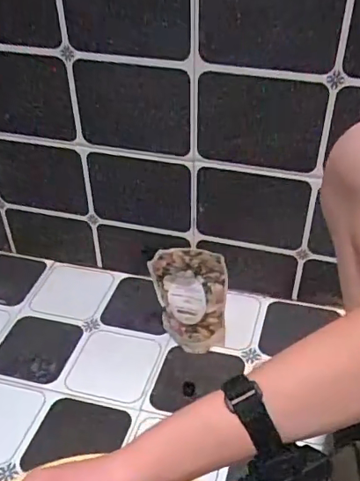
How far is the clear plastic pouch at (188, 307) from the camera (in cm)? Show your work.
Opposite edges: (188, 247), (188, 352)
Real span ≈ 17.1 cm
Span in pixels = 352 - 247 = 105 px
Focal length ≈ 510 px
Depth = focal length · real span / span in pixels = 510 · 17.1 / 105 = 83.1 cm
